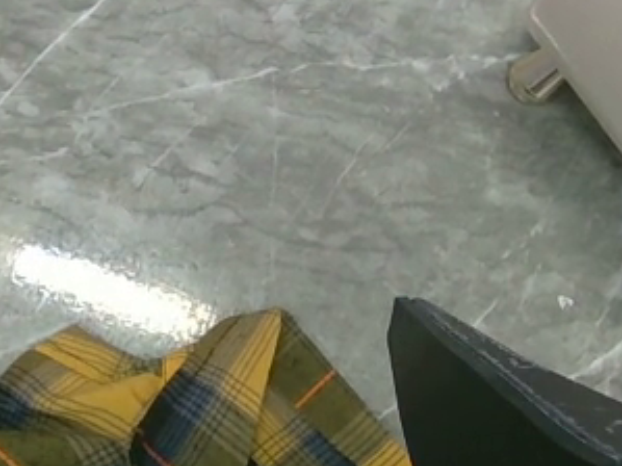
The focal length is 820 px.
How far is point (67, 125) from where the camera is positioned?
36.8 cm

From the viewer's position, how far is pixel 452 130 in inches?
16.03

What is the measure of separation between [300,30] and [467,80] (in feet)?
0.280

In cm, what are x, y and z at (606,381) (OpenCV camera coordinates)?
(13.6, 6.9, 40.3)

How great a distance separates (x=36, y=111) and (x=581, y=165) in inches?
10.39

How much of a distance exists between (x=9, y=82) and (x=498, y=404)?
12.66 inches

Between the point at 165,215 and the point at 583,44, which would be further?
the point at 165,215

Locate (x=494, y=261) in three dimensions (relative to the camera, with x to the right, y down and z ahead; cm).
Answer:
(8.5, 1.3, 40.1)

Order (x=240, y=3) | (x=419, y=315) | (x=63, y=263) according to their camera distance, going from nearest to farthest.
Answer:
1. (x=419, y=315)
2. (x=63, y=263)
3. (x=240, y=3)

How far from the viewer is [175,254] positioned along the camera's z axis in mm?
369

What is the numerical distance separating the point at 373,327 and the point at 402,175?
74mm

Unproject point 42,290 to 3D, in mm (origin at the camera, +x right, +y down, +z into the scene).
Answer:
(-120, 26, 354)

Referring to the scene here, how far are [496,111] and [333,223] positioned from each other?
10.0 centimetres

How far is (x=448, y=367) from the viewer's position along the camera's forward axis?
0.123 meters

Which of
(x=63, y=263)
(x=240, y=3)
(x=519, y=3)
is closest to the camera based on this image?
(x=63, y=263)

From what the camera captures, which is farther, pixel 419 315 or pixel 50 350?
pixel 50 350

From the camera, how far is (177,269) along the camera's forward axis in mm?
368

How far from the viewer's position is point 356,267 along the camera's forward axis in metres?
0.386

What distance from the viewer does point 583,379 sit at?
401mm

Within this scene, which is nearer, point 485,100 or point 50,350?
point 50,350

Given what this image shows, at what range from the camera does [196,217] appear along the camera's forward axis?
1.227 ft

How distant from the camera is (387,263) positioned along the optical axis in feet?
1.279

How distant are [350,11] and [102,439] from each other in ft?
0.772
